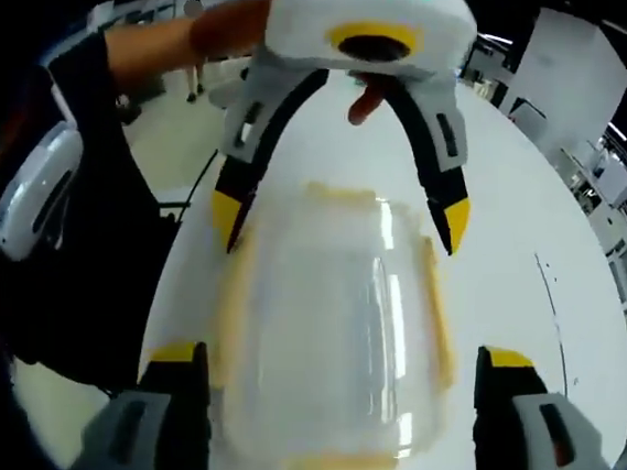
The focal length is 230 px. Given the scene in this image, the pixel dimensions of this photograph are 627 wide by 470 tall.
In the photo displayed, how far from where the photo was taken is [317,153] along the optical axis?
371 millimetres

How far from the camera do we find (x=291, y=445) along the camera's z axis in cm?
13.6

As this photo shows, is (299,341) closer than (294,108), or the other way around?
(294,108)

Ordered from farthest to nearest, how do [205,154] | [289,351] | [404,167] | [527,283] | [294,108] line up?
[205,154]
[404,167]
[527,283]
[289,351]
[294,108]

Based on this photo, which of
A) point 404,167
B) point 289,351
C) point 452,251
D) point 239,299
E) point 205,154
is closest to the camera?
point 452,251

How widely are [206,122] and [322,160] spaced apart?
6.969 feet

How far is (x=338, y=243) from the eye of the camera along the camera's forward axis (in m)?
0.264

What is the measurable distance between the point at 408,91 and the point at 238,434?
278 millimetres

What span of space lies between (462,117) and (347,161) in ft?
0.874

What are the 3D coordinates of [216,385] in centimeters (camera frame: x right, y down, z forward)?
(-9.3, 13.3, 16.5)

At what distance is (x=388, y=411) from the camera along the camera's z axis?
0.512 feet

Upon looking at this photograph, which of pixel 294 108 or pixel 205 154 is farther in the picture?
pixel 205 154

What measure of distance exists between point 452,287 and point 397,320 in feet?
0.285

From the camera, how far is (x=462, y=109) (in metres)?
0.689

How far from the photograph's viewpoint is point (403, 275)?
0.243 metres

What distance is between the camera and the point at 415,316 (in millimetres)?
213

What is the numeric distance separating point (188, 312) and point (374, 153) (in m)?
0.369

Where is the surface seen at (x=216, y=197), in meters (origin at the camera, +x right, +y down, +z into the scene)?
(-0.060, -0.023, 0.133)

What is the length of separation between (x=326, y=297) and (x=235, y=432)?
16.2cm

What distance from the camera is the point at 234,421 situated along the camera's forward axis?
0.146 metres

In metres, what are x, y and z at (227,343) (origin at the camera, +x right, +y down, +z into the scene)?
(-0.083, 0.100, 0.190)

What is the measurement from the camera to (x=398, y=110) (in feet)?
0.401

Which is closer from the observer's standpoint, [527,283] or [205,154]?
[527,283]
